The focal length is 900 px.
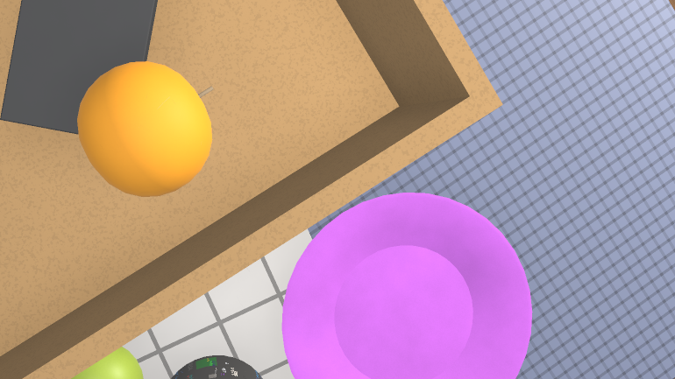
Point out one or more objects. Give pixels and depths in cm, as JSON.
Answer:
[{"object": "plate", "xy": [407, 306], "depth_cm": 65.8}]

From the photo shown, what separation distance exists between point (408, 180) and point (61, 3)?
27.1 centimetres

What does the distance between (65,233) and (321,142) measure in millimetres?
190

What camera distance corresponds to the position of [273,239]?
0.475 m

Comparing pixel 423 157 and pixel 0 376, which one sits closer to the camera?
pixel 0 376

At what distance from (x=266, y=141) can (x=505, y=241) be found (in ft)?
0.611

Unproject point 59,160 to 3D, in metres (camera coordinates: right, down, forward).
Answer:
(-0.192, -0.020, 0.616)

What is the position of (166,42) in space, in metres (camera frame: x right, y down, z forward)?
(-0.119, -0.103, 0.623)

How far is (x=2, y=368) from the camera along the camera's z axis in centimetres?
54.5

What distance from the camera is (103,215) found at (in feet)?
2.045

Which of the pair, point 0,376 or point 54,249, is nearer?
point 0,376

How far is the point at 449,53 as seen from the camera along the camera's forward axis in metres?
0.485

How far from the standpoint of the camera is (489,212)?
67.1 cm

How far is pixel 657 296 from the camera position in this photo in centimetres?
69.7

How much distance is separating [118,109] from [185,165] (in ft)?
0.169

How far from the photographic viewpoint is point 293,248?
646mm

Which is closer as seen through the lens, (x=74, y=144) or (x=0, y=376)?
(x=0, y=376)

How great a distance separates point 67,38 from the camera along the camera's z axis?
0.582m
